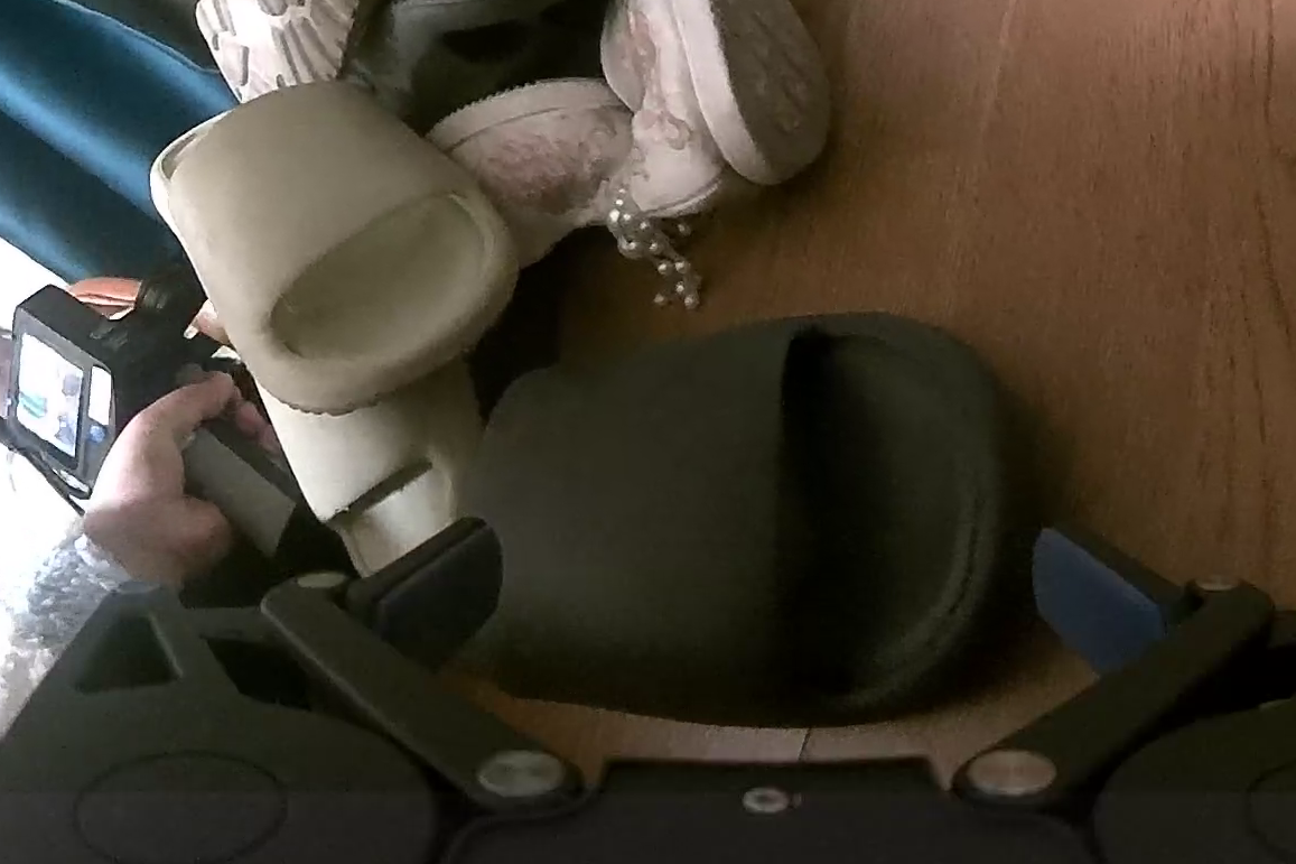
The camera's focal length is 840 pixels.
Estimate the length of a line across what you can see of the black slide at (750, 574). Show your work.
Real size ≈ 10.3 cm
Endpoints: (750, 325), (750, 723)
Size in pixels = 723 - 325 = 398 px
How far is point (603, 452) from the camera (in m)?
0.210
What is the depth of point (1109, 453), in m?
0.193
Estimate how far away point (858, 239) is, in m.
0.269
